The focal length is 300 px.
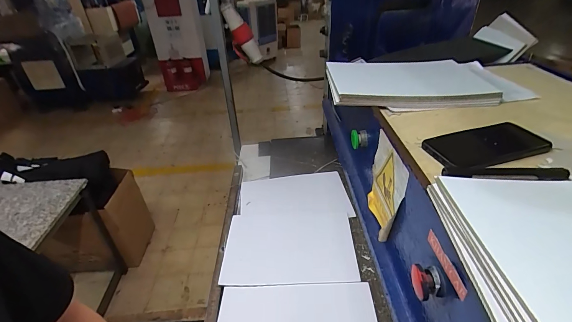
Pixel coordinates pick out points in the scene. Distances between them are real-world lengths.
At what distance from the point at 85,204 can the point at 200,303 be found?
797 mm

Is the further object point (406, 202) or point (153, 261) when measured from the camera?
point (153, 261)

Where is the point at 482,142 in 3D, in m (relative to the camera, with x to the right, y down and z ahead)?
(0.288, -0.027, 0.436)

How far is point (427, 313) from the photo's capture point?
0.378 meters

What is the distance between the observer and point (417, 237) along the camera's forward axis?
0.393 m

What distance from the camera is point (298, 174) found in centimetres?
92.5

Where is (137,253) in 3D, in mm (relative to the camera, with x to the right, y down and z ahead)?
(-939, 583, 1873)

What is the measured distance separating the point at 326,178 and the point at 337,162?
76 millimetres

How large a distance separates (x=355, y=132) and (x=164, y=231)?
1.829 m

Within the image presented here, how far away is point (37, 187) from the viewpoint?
4.497ft

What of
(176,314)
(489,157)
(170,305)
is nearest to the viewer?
(489,157)

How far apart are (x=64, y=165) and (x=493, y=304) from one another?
1.926 metres

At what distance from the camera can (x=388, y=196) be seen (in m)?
0.488

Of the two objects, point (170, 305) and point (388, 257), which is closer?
point (388, 257)

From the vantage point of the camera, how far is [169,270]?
1828 millimetres

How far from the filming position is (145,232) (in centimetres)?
197.9

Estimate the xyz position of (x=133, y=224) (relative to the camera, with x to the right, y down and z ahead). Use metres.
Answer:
(-0.953, 0.395, 1.858)

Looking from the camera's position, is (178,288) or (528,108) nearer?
(528,108)

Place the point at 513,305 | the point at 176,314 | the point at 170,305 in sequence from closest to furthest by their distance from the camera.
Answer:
the point at 513,305, the point at 176,314, the point at 170,305

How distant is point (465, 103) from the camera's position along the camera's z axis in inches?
21.89

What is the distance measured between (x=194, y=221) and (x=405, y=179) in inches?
75.59

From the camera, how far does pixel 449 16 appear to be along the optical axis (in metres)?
0.942

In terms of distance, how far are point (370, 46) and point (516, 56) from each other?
40.0 centimetres
